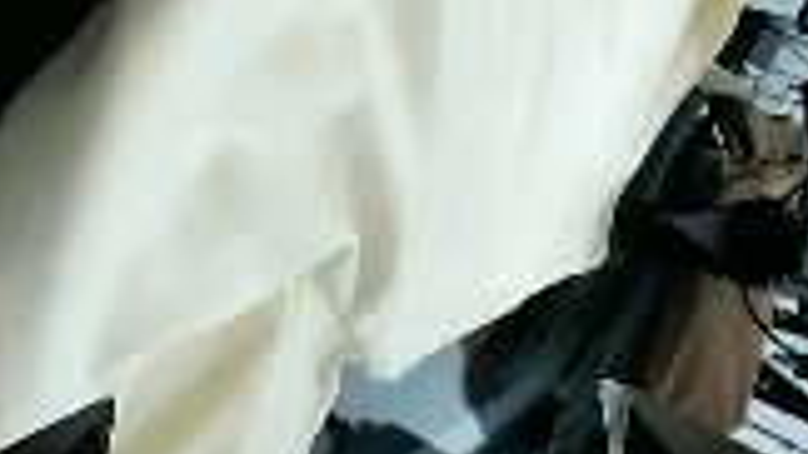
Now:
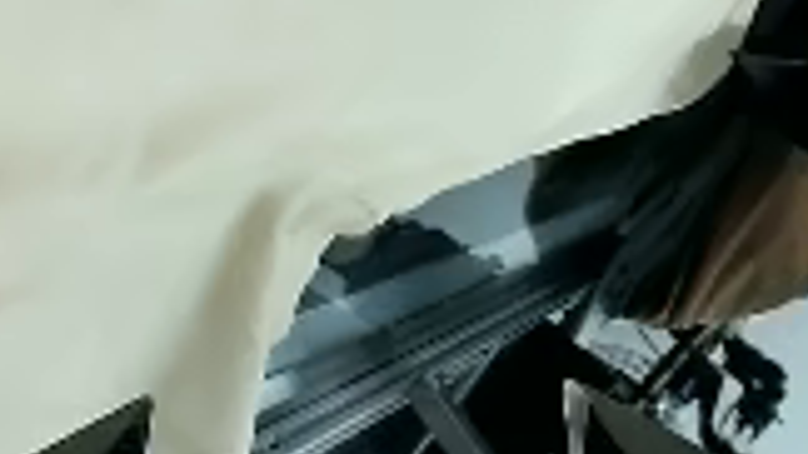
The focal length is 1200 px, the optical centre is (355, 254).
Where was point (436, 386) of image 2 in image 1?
out of view
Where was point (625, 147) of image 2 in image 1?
[547, 319]
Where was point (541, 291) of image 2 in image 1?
out of view
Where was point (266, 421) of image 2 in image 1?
out of view
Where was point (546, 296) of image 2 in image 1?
out of view
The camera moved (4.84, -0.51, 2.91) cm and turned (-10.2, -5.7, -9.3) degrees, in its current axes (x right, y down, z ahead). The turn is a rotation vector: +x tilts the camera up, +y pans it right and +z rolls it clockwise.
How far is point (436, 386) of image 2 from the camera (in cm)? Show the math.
Same point in image 1: out of view, so can't triangulate
Estimated depth: about 69.5 cm
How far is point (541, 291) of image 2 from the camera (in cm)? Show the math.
Same point in image 1: out of view, so can't triangulate
Estimated depth: about 87.7 cm
